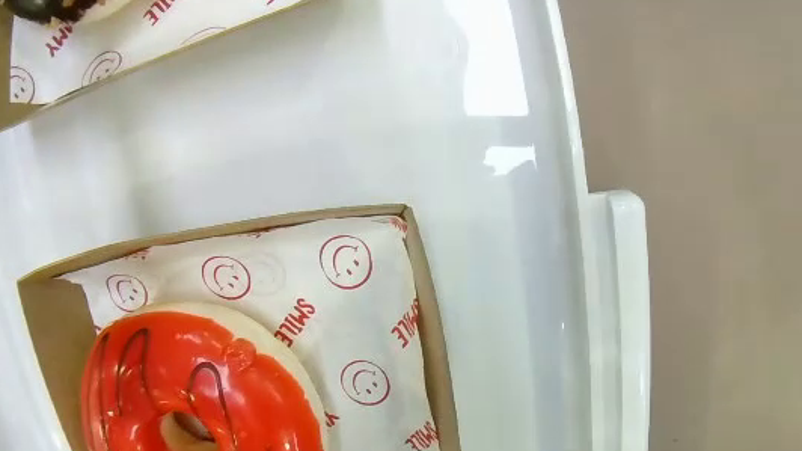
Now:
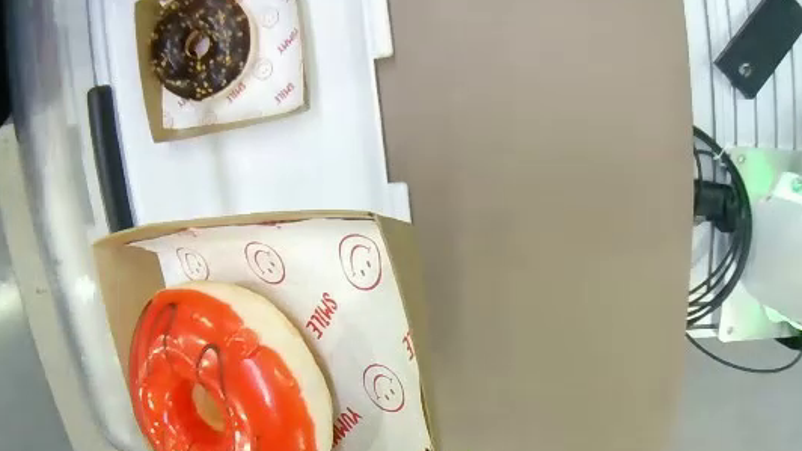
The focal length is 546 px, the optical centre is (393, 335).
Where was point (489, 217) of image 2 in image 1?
[779, 274]
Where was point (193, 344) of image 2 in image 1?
moved
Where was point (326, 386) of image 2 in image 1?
moved
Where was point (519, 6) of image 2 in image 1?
out of view
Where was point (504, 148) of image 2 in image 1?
out of view
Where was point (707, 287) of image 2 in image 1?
out of view
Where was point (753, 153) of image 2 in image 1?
out of view
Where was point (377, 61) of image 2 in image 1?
out of view
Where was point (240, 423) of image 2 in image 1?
moved
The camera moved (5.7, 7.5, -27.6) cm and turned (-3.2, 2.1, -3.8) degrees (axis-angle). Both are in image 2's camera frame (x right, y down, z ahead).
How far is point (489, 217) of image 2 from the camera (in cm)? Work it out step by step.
In image 1: (779, 274)
Lens distortion: too large to triangulate
Depth ≈ 44.4 cm
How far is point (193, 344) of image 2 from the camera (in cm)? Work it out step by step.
In image 1: it moved, so can't triangulate
Depth ≈ 16.3 cm
